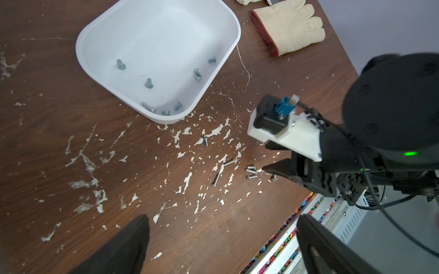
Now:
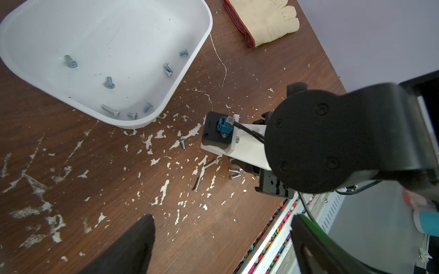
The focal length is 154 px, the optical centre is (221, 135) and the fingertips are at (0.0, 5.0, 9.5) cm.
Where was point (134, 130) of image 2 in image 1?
[166, 125]
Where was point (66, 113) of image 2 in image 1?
[114, 107]
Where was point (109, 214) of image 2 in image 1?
[141, 196]
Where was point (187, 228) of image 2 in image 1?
[204, 219]
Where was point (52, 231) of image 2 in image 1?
[97, 203]
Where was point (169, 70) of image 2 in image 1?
[199, 74]
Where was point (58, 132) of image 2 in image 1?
[107, 122]
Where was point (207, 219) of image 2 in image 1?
[223, 213]
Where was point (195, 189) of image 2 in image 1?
[214, 184]
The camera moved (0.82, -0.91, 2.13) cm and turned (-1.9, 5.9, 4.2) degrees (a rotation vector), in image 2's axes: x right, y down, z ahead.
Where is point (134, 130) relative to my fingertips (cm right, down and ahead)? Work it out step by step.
In image 1: (166, 125)
Lens distortion: small
Without the rotation = (166, 125) rotated by (1.9, -5.9, -4.2) degrees = (146, 124)
Disparity in x = 146 - 134 = 12 px
Pixels from centre = 146 - 221 = -75 px
Depth = (focal length · move right - pixels from centre · move ahead) / disparity = (154 · 0.82 - (-75) · 2.13) / 12 = (126.28 - (-159.75)) / 12 = 286.03 / 12 = 23.8 cm
Right of the camera ≈ -13.4 cm
Down from the camera ≈ -0.6 cm
Offset = (right, down, depth) - fingertips = (-13.4, -0.6, 23.8) - (0.0, 5.0, 9.5) = (-13.4, -5.6, 14.3) cm
Between the fingers? no
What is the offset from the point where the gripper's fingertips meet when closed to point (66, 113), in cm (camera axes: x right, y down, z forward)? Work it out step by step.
In image 1: (114, 107)
Lens distortion: small
Without the rotation = (114, 107) rotated by (1.9, -5.9, -4.2) degrees = (86, 108)
Disparity in x = 86 - 66 = 20 px
Pixels from centre = 86 - 221 = -135 px
Depth = (focal length · move right - pixels from centre · move ahead) / disparity = (154 · 0.82 - (-135) · 2.13) / 20 = (126.28 - (-287.55)) / 20 = 413.83 / 20 = 20.7 cm
Right of the camera ≈ -20.9 cm
Down from the camera ≈ -2.7 cm
Offset = (right, down, depth) - fingertips = (-20.9, -2.7, 20.7) - (0.0, 5.0, 9.5) = (-20.9, -7.7, 11.2) cm
Between the fingers? no
